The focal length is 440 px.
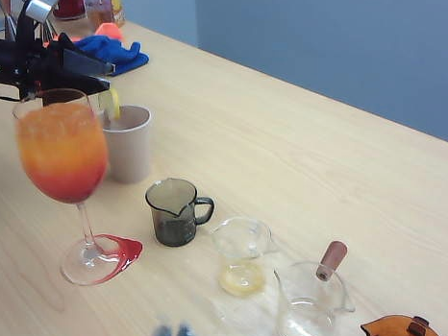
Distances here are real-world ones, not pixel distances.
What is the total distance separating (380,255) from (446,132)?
1.345 m

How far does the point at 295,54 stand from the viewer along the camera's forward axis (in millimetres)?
2051

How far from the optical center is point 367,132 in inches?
28.14

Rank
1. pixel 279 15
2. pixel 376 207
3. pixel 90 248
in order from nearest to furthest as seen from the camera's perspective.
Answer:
pixel 90 248 → pixel 376 207 → pixel 279 15

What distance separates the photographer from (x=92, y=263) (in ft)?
1.616

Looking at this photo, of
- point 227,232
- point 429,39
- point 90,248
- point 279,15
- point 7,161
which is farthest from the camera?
point 279,15

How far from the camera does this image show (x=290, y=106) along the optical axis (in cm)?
79.3

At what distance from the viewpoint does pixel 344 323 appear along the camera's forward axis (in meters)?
0.433

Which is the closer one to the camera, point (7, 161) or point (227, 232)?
point (227, 232)

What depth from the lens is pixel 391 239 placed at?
1.716 ft

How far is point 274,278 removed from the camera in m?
0.478

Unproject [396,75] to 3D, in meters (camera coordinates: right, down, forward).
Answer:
(0.667, -0.356, 1.708)

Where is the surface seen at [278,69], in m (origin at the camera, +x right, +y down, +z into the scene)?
(0.271, -0.493, 2.185)

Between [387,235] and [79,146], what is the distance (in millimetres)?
367

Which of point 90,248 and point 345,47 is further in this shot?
point 345,47

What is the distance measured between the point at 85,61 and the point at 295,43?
1.590 m

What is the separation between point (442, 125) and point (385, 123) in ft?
3.505

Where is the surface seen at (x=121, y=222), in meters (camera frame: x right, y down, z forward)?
(-0.130, 0.069, 0.554)

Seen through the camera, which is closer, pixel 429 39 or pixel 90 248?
pixel 90 248

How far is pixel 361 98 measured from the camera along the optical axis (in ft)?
6.169

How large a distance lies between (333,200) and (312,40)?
151.1cm

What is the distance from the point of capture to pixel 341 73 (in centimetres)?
189.8

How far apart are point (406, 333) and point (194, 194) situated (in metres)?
0.254
